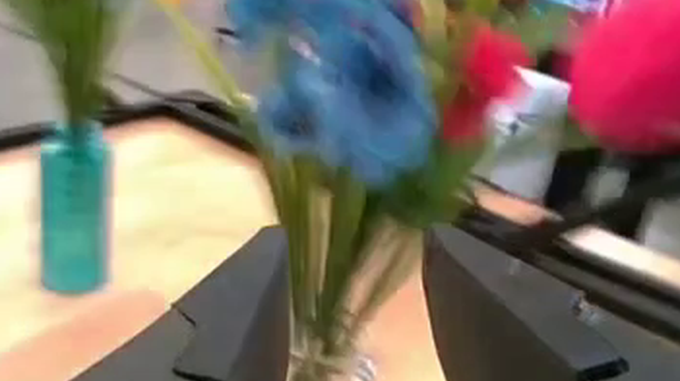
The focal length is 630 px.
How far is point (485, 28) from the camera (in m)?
0.214
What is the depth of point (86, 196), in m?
0.472
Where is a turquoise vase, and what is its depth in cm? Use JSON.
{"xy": [76, 155], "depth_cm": 46.4}
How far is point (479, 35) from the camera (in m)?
0.213
